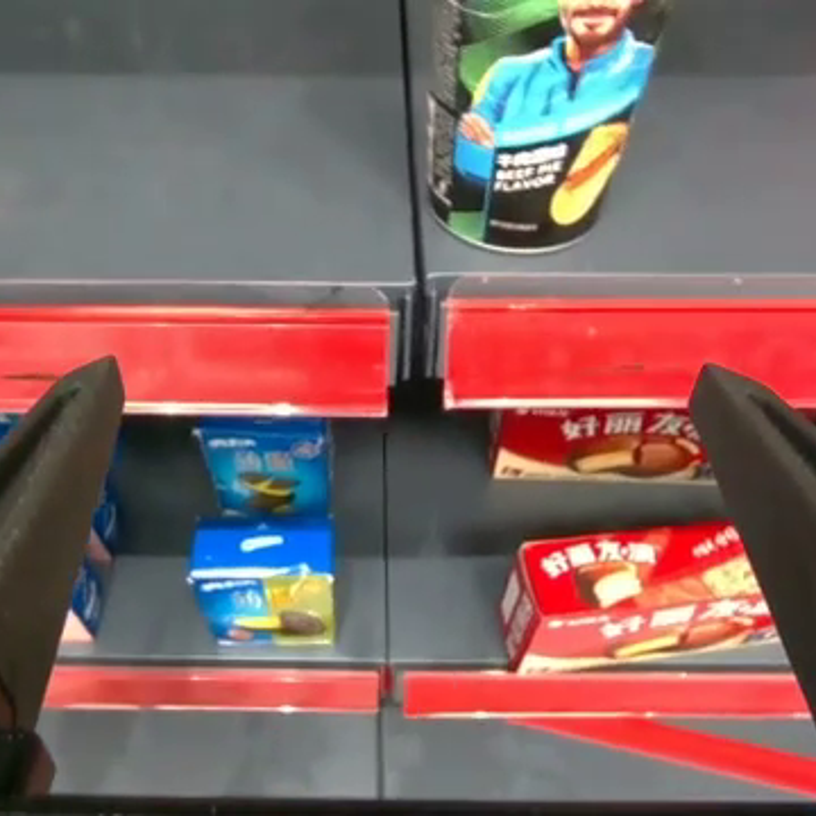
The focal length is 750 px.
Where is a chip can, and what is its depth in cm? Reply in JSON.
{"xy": [540, 60], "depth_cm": 22.0}
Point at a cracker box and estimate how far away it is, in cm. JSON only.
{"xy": [638, 592], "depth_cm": 50.2}
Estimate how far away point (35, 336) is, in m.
0.264
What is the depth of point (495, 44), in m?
0.219
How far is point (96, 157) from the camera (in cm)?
30.7
